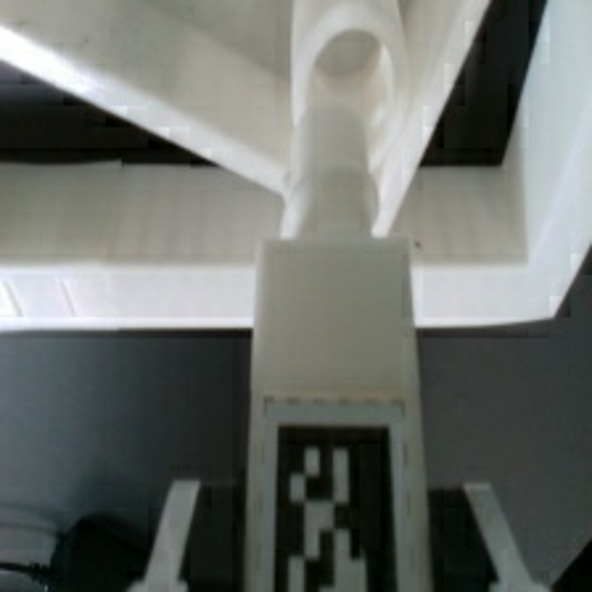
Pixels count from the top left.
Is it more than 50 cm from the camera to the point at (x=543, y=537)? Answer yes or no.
no
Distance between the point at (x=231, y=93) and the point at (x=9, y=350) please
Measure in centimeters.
16.7
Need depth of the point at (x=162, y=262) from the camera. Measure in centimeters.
15.1
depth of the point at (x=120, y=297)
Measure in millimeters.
156
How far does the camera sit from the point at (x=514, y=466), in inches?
11.2
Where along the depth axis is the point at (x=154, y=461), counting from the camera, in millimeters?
275
